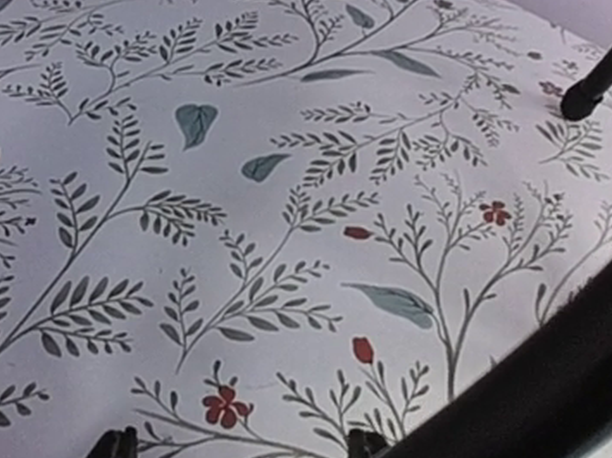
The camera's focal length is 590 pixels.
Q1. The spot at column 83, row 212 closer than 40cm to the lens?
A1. yes

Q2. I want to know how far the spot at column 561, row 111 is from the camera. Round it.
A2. It's about 30cm away.

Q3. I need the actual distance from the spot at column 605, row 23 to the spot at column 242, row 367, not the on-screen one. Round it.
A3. It's about 40cm.

